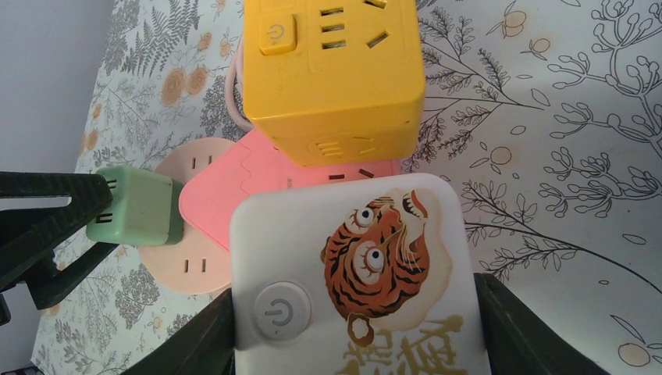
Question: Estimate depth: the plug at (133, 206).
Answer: roughly 18 centimeters

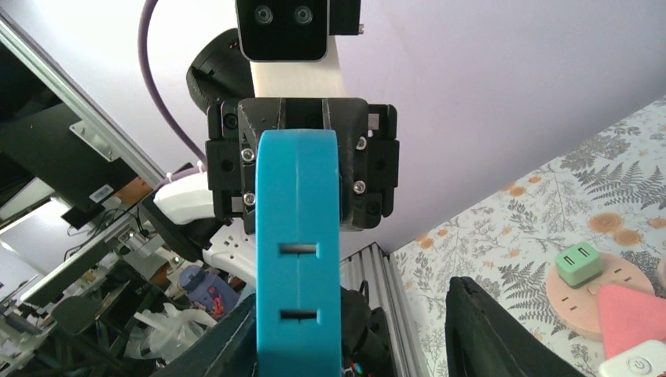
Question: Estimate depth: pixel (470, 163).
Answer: roughly 72 centimeters

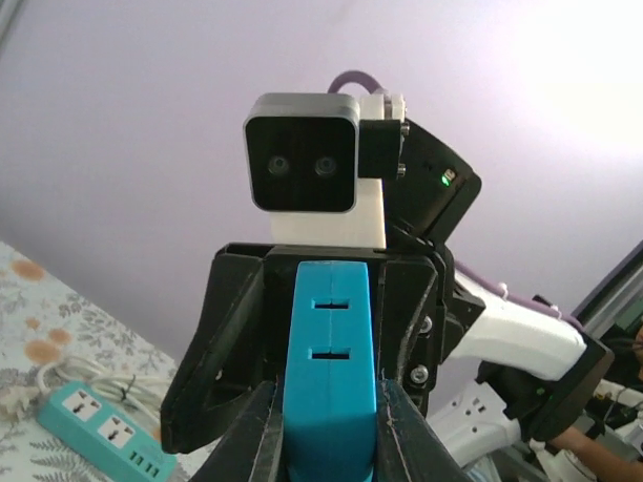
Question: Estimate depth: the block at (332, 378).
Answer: roughly 8 centimeters

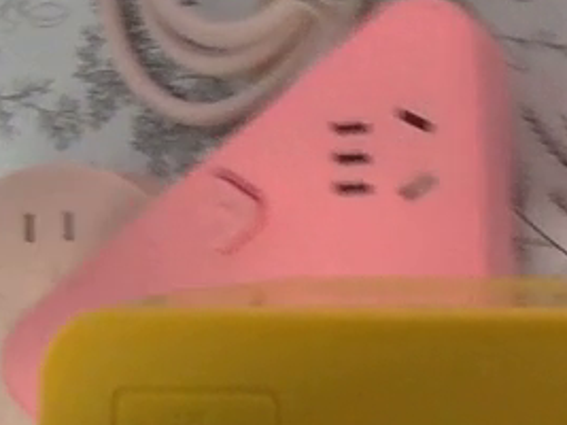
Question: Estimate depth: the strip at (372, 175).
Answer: roughly 19 centimeters

